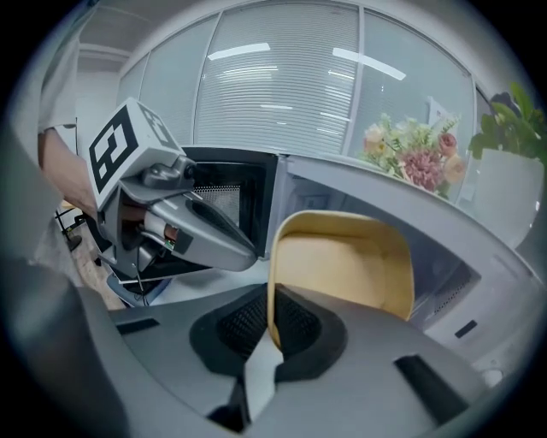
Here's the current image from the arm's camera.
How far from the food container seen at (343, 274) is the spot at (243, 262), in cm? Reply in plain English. ~12 centimeters
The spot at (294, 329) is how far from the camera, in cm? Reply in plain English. 7 centimeters, roughly.
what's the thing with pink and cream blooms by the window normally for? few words Decorating a room
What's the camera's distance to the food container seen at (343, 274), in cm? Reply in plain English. It's roughly 14 centimeters from the lens.
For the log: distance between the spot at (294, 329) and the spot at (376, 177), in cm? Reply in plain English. It comes to 14 centimeters.
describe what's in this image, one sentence A wrist-view fisheye shot of a gripper holding a yellowish-tan container by its edge, with a person holding a second gripper with a black-and-white marker cube by an open microwave, and flowers and a potted plant on the right.
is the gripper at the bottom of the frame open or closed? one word Closed
